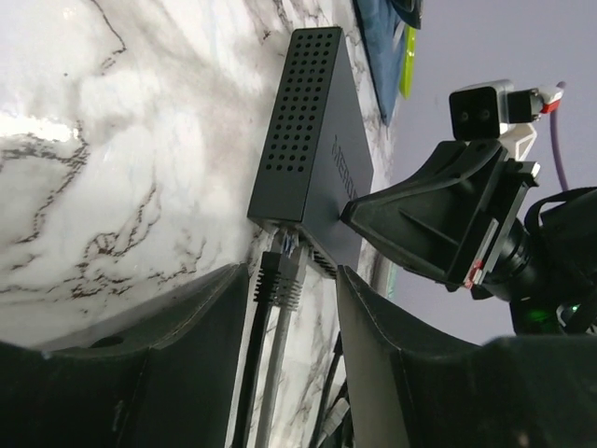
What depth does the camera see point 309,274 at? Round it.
It's roughly 26 cm from the lens.
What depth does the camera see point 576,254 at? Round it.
It's roughly 26 cm from the lens.
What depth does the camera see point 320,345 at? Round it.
It's roughly 31 cm from the lens.
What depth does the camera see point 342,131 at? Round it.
It's roughly 20 cm from the lens.
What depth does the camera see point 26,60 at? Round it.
It's roughly 7 cm from the lens.
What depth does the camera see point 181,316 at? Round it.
It's roughly 9 cm from the lens.
